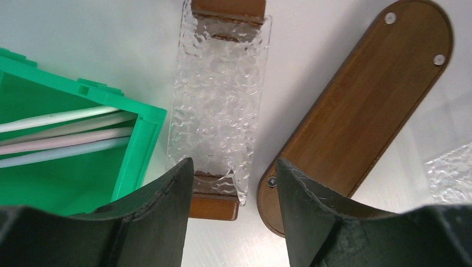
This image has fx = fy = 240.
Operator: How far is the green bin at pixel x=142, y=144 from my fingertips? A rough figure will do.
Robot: ~123 mm.
